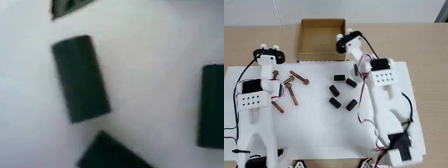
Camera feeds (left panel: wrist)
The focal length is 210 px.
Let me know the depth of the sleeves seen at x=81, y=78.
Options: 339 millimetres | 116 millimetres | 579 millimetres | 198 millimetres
198 millimetres

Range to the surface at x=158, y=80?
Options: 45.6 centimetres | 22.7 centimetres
22.7 centimetres

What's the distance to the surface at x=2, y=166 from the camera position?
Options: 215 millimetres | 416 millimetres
215 millimetres

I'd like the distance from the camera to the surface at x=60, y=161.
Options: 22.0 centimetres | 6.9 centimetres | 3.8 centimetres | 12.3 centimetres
22.0 centimetres

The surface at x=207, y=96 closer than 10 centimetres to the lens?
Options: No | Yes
No

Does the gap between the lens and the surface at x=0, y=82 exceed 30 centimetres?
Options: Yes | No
No

